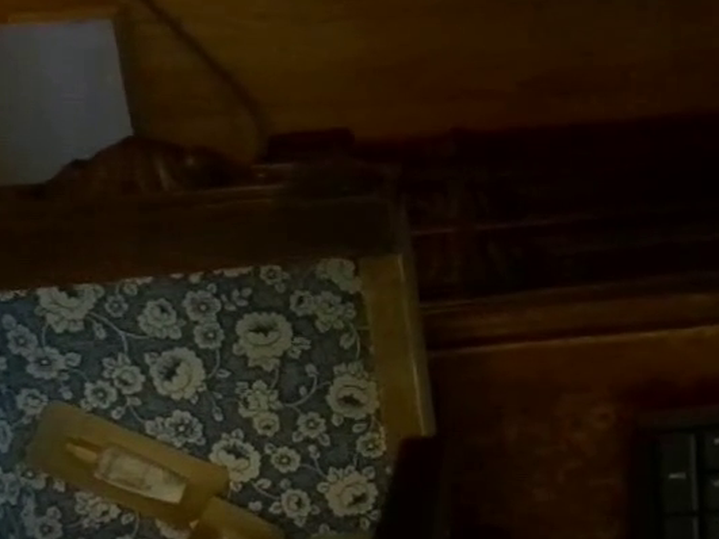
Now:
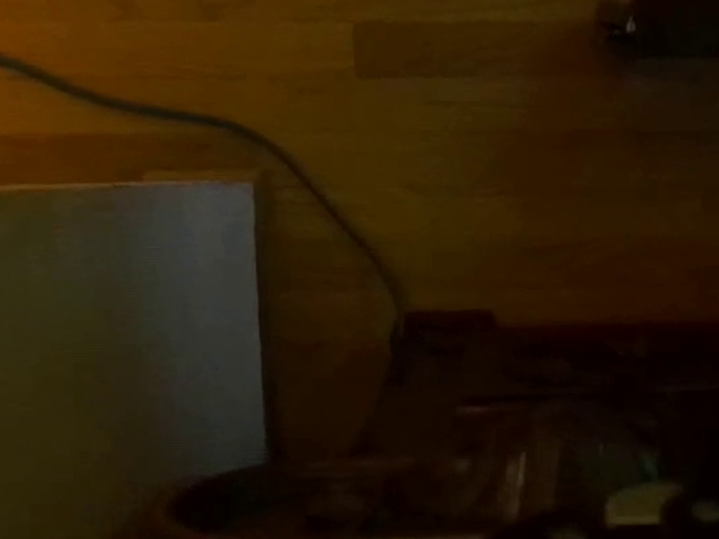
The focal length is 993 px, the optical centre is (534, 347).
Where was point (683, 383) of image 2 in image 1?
[472, 175]
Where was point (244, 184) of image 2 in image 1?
[100, 21]
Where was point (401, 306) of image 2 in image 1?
[264, 129]
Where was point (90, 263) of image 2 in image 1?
out of view
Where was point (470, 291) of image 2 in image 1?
[325, 111]
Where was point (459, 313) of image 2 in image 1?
[317, 131]
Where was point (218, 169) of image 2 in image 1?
[79, 8]
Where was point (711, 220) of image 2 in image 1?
[539, 32]
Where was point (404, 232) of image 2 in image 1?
[258, 58]
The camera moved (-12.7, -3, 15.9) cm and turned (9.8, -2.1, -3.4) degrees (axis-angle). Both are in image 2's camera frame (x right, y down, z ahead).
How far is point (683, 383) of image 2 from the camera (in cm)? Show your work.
In image 1: (472, 175)
Lens distortion: small
With the camera's turn undone = (472, 175) rotated by (-9.8, 2.1, 3.4) degrees = (514, 344)
Parallax in x = 514 - 683 = -169 px
Pixels from centre = 514 - 534 = -20 px
Depth = (focal length * move right - pixels from centre * move ahead) / parallax = (993 * (-12.7) - (-20) * 15.9) / (-169) = (-12611.1 - (-318)) / (-169) = -12293.1 / (-169) = 72.7 cm
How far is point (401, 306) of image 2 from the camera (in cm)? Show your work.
In image 1: (264, 129)
Lens distortion: small
With the camera's turn undone = (264, 129) rotated by (-9.8, 2.1, 3.4) degrees = (317, 289)
Parallax in x = 317 - 401 = -84 px
Pixels from centre = 317 - 534 = -217 px
Depth = (focal length * move right - pixels from centre * move ahead) / parallax = (993 * (-12.7) - (-217) * 15.9) / (-84) = (-12611.1 - (-3450.3)) / (-84) = -9160.8 / (-84) = 109.1 cm
